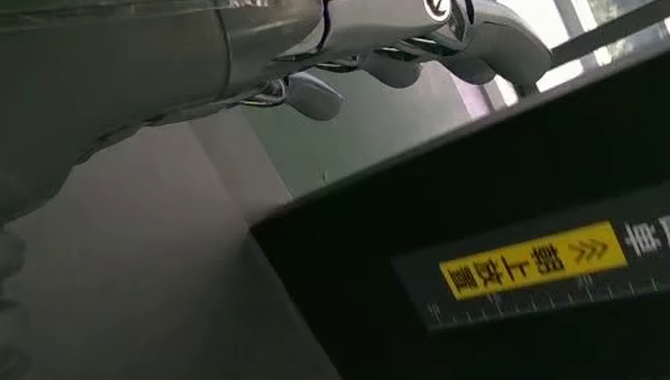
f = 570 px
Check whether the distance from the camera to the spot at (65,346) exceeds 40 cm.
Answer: no
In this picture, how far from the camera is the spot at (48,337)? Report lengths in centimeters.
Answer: 26.5
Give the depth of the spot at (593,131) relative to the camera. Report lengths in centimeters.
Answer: 20.5
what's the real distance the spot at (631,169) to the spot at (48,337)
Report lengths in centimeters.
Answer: 25.9
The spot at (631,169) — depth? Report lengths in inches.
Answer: 7.9
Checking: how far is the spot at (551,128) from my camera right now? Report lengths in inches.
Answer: 8.5
